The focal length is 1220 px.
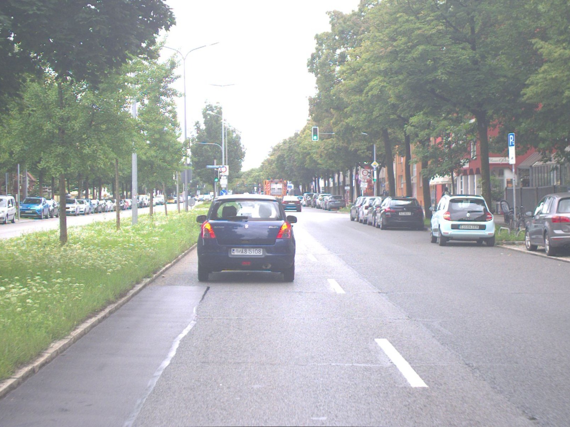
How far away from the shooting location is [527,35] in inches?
1923

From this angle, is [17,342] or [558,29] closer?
[17,342]

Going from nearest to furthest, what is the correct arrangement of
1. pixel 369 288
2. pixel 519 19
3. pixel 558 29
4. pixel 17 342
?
pixel 17 342 → pixel 369 288 → pixel 558 29 → pixel 519 19

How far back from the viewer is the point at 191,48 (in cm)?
4732

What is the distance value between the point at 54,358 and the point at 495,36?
4448 cm

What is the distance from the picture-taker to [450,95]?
44.4 m

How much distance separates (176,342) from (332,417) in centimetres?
445

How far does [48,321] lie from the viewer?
38.1 ft

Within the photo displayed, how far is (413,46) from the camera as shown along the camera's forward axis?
42.0 meters

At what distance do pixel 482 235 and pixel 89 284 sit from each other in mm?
22095

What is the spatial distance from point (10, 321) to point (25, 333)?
478 mm

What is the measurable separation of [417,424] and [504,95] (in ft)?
136

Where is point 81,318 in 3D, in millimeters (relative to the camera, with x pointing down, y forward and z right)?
(1094, 12784, -2135)

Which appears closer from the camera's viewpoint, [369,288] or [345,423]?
[345,423]

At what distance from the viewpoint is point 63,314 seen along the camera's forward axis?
486 inches

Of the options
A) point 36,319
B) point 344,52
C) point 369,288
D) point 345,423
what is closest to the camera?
point 345,423

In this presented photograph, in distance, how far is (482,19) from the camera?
144ft

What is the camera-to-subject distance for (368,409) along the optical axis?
28.2ft

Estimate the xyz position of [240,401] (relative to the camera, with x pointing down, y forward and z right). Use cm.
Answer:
(137, 894, -33)

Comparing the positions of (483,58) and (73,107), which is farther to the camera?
(483,58)

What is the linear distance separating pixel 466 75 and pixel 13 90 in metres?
26.7

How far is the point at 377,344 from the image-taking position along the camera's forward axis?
12.2m

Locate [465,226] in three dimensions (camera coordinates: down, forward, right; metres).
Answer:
(0.39, 36.12, 5.33)
